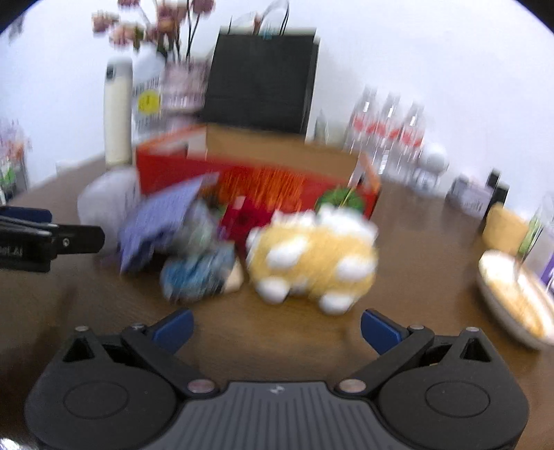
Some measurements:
Q: Estimate depth: the surface at x=297, y=325. Round it.
A: About 19 centimetres.
Q: how far the yellow round sticker at x=149, y=101 from the surface at x=101, y=97
Round it.
A: About 37 centimetres.
Q: Find the depth of the surface at x=427, y=276. Round it.
A: About 27 centimetres.
Q: depth from camera for the yellow round sticker at x=149, y=101
Round it.
A: About 61 centimetres.
Q: Need the closer of the surface at x=237, y=334 and the surface at x=150, y=268 to the camera.
A: The surface at x=237, y=334.
Q: delta depth the surface at x=101, y=97 vs the surface at x=339, y=65? Round it.
A: About 18 centimetres.
Q: Estimate depth: the surface at x=201, y=358. Round it.
A: About 16 centimetres.
